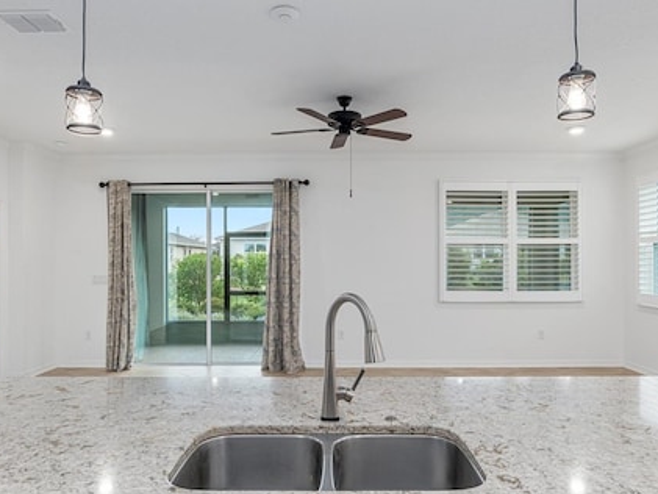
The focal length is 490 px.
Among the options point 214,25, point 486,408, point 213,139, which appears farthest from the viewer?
point 213,139

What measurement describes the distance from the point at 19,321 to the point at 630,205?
24.1 ft

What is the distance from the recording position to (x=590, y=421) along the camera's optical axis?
139cm

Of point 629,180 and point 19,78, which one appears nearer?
point 19,78

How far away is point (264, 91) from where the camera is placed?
3.88m

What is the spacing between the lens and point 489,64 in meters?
3.38

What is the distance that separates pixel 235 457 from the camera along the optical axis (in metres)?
1.37

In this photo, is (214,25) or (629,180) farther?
(629,180)

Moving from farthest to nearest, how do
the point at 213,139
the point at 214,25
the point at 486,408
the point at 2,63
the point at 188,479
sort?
the point at 213,139, the point at 2,63, the point at 214,25, the point at 486,408, the point at 188,479

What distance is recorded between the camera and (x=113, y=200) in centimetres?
605

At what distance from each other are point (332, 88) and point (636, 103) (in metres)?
2.65

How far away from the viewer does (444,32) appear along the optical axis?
288 centimetres

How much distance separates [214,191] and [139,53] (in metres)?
3.04

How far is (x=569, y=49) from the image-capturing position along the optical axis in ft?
10.2

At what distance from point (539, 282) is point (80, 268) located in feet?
19.0

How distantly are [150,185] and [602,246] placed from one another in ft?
18.8

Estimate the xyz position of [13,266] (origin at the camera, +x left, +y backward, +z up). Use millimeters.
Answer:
(3523, -5482, -221)

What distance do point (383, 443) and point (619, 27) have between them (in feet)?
9.02

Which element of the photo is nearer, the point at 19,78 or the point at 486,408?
the point at 486,408

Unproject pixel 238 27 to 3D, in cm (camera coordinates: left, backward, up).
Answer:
(51, -281, 124)

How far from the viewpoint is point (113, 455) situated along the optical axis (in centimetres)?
114

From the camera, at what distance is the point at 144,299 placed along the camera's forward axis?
6.20m

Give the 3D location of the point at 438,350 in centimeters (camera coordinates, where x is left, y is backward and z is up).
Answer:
(-137, -611, -131)
